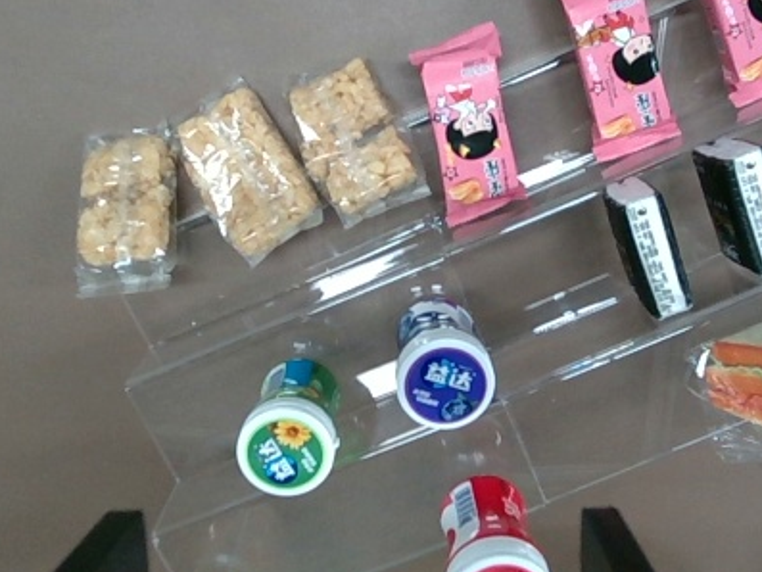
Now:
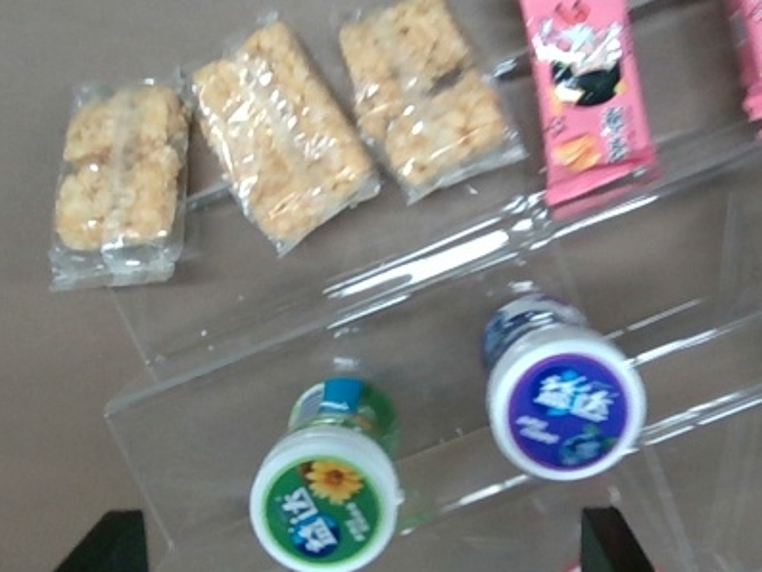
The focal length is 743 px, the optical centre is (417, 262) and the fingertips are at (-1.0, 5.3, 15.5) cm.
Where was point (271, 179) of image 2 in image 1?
[241, 209]
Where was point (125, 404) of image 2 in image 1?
[139, 381]
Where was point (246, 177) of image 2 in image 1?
[222, 208]
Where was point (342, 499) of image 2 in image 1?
[298, 445]
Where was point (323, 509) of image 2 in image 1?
[285, 452]
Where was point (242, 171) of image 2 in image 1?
[219, 204]
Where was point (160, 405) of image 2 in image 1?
[165, 381]
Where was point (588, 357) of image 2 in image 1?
[457, 350]
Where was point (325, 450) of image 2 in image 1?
[286, 414]
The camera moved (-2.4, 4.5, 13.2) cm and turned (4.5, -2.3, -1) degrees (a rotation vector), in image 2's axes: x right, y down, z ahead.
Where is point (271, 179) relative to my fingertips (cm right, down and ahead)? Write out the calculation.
Same point in image 1: (241, 209)
Lens distortion: small
With the camera's turn undone = (241, 209) rotated by (-4.5, 2.3, 1) degrees = (273, 265)
Shift in y = 265 - 179 = 86 px
Pixels from centre = 265 - 262 = 3 px
Depth = (focal length * move down - pixels from centre * move ahead) / shift = (743 * 4.5 - 3 * 13.2) / 86 = (3343.5 - 39.6) / 86 = 3303.9 / 86 = 38.4 cm
Right of the camera = (x - centre x) * depth / focal length = (271 - 417) * 38.4 / 743 = -7.5 cm
Down from the camera = (y - centre y) * depth / focal length = (179 - 262) * 38.4 / 743 = -4.3 cm
Offset = (right, down, depth) - fingertips = (-7.5, -4.3, 38.4) - (-1.0, 5.3, 15.5) = (-6.5, -9.6, 22.9) cm
Would the fingertips close on that exact spot? no
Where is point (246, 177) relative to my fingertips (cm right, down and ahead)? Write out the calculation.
Same point in image 1: (222, 208)
Lens distortion: small
With the camera's turn undone = (222, 208) rotated by (-4.5, 2.3, 1) degrees = (255, 264)
Shift in y = 264 - 177 = 87 px
Pixels from centre = 264 - 262 = 2 px
Depth = (focal length * move down - pixels from centre * move ahead) / shift = (743 * 4.5 - 2 * 13.2) / 87 = (3343.5 - 26.4) / 87 = 3317.1 / 87 = 38.1 cm
Right of the camera = (x - centre x) * depth / focal length = (246 - 417) * 38.1 / 743 = -8.8 cm
Down from the camera = (y - centre y) * depth / focal length = (177 - 262) * 38.1 / 743 = -4.4 cm
Offset = (right, down, depth) - fingertips = (-8.8, -4.4, 38.1) - (-1.0, 5.3, 15.5) = (-7.8, -9.7, 22.6) cm
Would the fingertips close on that exact spot? no
